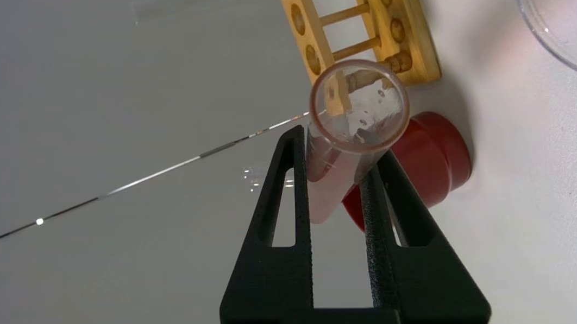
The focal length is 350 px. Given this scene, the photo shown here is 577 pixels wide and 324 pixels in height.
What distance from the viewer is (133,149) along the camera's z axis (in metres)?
0.422

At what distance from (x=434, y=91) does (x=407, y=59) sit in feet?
0.118

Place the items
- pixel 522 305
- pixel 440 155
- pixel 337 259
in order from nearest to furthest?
pixel 440 155 < pixel 522 305 < pixel 337 259

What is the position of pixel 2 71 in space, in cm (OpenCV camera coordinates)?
(-30.4, -9.7, 38.0)

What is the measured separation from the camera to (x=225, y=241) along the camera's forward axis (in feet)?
1.506

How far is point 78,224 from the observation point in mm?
418

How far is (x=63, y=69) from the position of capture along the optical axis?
0.393 m

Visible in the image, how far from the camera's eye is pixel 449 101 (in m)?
0.263

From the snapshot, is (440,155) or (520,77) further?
(440,155)

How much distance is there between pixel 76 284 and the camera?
1.396ft

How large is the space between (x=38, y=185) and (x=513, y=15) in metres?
0.472

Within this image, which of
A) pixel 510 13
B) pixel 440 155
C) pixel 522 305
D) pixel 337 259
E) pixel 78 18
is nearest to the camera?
pixel 510 13

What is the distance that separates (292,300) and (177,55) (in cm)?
40.3

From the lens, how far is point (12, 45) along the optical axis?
1.243ft

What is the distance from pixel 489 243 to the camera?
0.289 meters

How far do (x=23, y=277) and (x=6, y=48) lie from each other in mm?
254

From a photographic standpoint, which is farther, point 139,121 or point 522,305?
point 139,121

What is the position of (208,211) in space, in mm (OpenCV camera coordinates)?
(-100, 63, 450)

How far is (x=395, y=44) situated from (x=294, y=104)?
20.1cm

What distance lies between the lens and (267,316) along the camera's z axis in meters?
0.068

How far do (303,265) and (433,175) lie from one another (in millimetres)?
206

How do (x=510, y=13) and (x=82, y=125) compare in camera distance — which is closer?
(x=510, y=13)

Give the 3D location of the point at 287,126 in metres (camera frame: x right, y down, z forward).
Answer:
(-0.001, -0.047, 0.459)
